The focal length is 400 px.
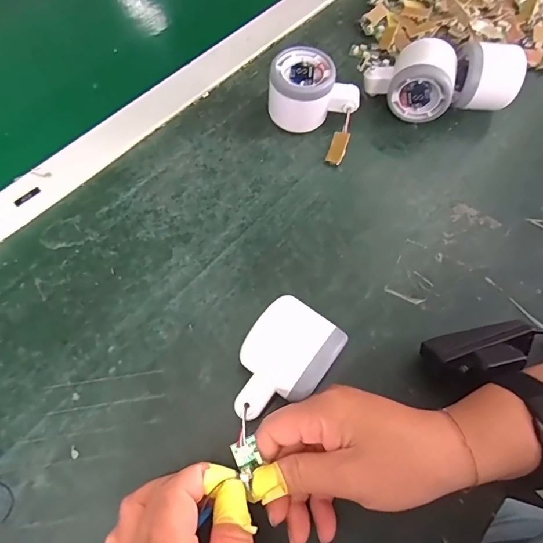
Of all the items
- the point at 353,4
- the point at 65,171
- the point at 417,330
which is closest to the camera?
the point at 417,330

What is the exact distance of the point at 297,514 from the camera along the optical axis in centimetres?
24.4

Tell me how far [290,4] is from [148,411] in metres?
0.456

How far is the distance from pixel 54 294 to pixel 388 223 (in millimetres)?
286

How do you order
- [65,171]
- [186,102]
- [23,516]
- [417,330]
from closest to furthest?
[23,516] → [417,330] → [65,171] → [186,102]

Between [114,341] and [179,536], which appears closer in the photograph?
[179,536]

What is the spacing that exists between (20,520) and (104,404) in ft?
0.264

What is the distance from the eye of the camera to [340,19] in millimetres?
462

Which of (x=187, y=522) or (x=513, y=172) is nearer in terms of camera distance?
(x=187, y=522)

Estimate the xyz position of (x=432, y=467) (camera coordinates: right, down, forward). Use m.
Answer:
(0.085, 0.103, 0.212)

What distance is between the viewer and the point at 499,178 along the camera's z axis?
379mm

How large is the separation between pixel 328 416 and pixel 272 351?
0.198 ft

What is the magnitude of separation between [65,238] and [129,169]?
0.084 m

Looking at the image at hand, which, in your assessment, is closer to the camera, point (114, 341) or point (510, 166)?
point (114, 341)

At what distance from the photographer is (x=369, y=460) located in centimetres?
21.6

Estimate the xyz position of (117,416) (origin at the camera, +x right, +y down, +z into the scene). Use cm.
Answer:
(-10.8, 10.2, 28.3)

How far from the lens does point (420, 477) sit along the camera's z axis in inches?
8.32

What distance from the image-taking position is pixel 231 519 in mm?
211

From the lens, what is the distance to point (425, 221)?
1.181ft

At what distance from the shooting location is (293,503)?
24.5 cm

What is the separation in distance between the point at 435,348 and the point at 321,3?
422 mm

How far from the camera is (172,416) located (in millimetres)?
286

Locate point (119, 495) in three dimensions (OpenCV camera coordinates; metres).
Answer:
(-0.100, 0.147, 0.265)
